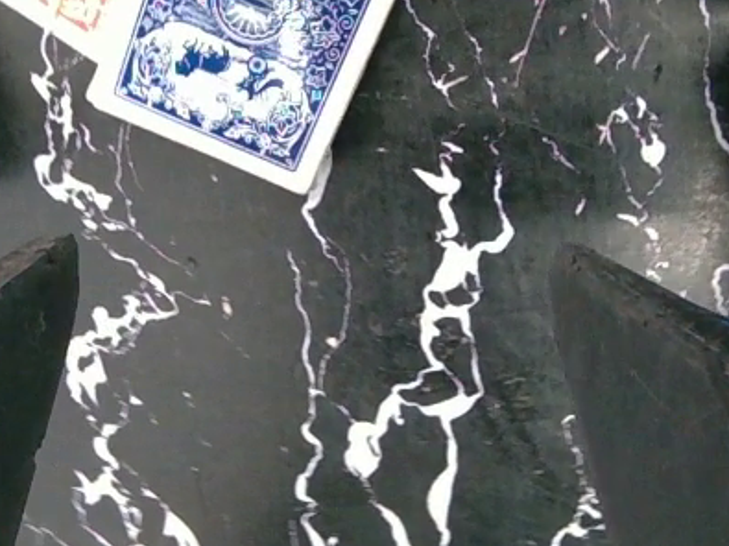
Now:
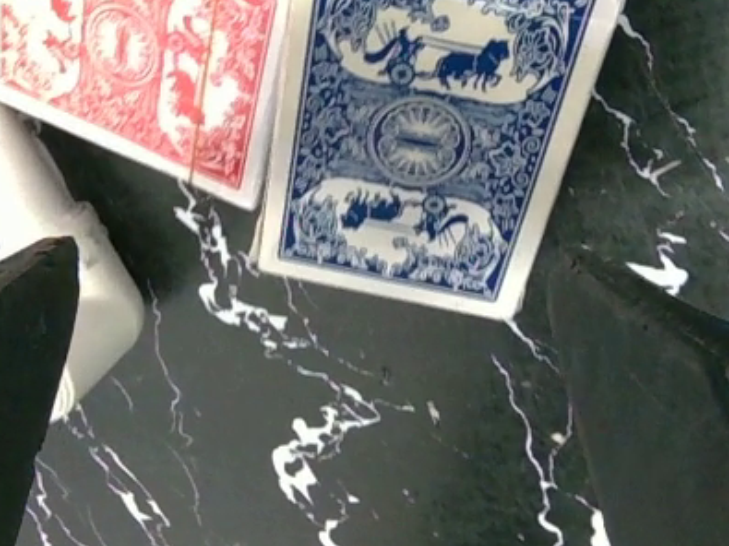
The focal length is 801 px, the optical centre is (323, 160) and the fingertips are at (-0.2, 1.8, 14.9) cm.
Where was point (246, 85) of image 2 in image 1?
out of view
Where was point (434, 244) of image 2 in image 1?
[251, 104]
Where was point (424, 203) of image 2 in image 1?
[248, 61]
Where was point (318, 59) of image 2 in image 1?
out of view
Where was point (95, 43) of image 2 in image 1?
out of view
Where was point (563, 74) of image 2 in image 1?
out of view
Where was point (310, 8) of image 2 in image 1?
out of view
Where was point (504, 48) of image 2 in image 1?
out of view
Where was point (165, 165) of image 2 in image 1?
[31, 10]
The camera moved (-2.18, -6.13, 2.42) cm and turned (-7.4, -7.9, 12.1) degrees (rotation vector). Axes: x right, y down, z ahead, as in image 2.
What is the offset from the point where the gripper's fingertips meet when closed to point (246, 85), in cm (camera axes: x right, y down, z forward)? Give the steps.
Same point in image 1: out of view, so can't triangulate
Depth ≈ 19.7 cm
Right of the camera = (x - centre x) · depth / focal length = (246 - 323) · 19.7 / 801 = -1.9 cm
Down from the camera = (y - centre y) · depth / focal length = (85 - 160) · 19.7 / 801 = -1.8 cm
From the fingertips = (right, down, depth) - fingertips = (-1.9, -1.8, 19.7) - (-0.2, 1.8, 14.9) = (-1.7, -3.6, 4.8) cm
Is that point where the fingertips would close? no
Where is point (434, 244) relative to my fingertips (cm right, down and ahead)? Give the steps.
Same point in image 1: (251, 104)
Lens distortion: small
Without the rotation = (251, 104) rotated by (7.4, 7.9, -12.1) degrees = (339, 5)
Disparity in y = 5 - 244 = -239 px
Pixels from centre = 5 - 160 = -155 px
Depth = (focal length · move down - pixels from centre · move ahead) / disparity = (801 · (-6.13) - (-155) · 2.42) / (-239) = (-4910.13 - (-375.1)) / (-239) = -4535.03 / (-239) = 19.0 cm
Right of the camera = (x - centre x) · depth / focal length = (434 - 323) · 19.0 / 801 = 2.6 cm
Down from the camera = (y - centre y) · depth / focal length = (244 - 160) · 19.0 / 801 = 2.0 cm
From the fingertips = (right, down, depth) - fingertips = (2.6, 2.0, 19.0) - (-0.2, 1.8, 14.9) = (2.8, 0.2, 4.1) cm
Is that point where the fingertips would close? no
